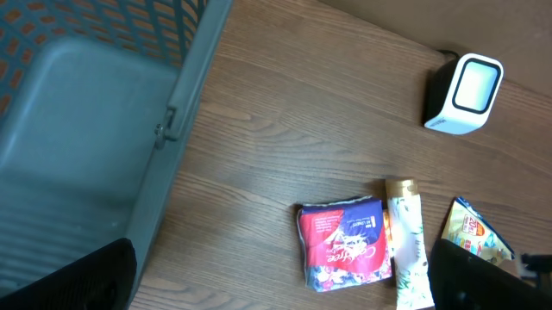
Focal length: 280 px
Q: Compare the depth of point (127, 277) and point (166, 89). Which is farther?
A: point (166, 89)
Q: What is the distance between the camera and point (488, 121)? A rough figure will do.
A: 557 mm
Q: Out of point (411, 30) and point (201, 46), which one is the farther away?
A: point (411, 30)
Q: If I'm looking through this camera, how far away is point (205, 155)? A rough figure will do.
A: 448 mm
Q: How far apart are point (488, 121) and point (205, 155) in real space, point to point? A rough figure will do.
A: 554 mm
